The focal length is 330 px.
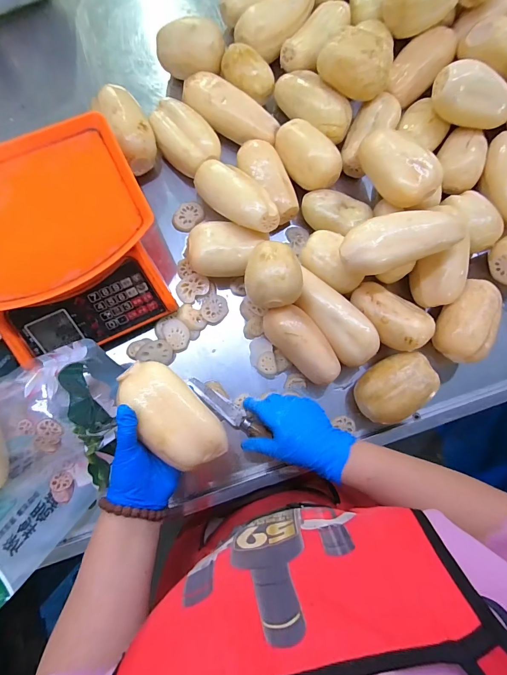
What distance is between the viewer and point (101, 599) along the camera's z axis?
1.049 ft

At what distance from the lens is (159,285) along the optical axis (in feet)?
1.619

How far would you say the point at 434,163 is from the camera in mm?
478

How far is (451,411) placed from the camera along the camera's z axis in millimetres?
540

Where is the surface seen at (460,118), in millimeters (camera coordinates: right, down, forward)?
(351, -370, 563)

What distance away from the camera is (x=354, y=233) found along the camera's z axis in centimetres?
47.5

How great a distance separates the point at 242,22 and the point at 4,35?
0.481 metres

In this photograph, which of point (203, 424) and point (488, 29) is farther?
point (488, 29)

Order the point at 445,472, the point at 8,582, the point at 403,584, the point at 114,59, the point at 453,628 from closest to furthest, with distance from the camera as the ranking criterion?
the point at 453,628, the point at 403,584, the point at 445,472, the point at 8,582, the point at 114,59

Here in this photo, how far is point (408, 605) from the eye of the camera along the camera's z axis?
19.1 centimetres

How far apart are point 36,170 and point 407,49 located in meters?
0.674

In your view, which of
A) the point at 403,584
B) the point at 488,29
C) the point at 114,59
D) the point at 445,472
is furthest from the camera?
the point at 114,59

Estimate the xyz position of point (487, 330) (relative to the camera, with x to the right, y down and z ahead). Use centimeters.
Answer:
(35.4, -1.0, 50.3)

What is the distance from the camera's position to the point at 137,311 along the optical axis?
510mm

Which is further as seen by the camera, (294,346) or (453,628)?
(294,346)

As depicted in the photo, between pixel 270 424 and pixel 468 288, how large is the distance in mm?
385

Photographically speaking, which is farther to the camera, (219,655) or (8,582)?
(8,582)

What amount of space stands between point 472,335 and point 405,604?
425 mm

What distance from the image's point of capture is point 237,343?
0.548 metres

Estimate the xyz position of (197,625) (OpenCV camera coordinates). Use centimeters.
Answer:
(-3.4, 17.9, 20.6)

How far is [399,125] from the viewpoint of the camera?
1.958 feet

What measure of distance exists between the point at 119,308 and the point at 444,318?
0.509m

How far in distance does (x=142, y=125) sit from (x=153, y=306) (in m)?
0.287
